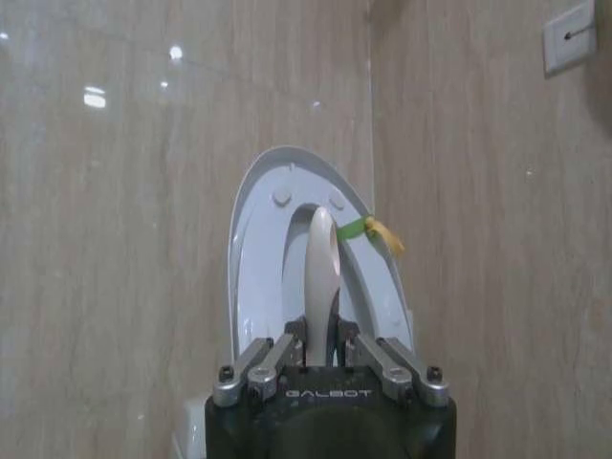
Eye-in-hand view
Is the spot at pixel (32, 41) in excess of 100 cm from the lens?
no
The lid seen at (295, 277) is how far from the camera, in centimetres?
About 61.5 cm.
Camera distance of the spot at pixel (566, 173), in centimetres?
I'd estimate 67.1 cm.
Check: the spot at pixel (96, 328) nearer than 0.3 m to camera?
no
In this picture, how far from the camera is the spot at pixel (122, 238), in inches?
Estimated at 26.9 in.
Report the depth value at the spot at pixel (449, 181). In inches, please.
It's roughly 35.2 in from the lens.
